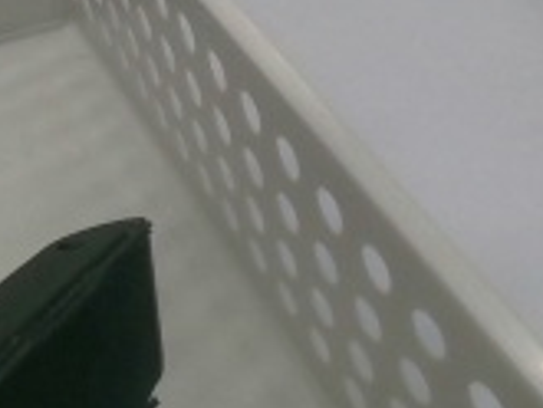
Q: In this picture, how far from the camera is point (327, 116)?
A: around 0.126 m
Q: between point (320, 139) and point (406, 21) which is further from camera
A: point (406, 21)
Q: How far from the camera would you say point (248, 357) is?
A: around 0.189 m
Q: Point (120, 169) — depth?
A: around 0.234 m
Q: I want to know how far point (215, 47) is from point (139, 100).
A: around 0.089 m
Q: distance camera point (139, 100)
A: around 0.238 m
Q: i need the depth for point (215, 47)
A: around 0.153 m
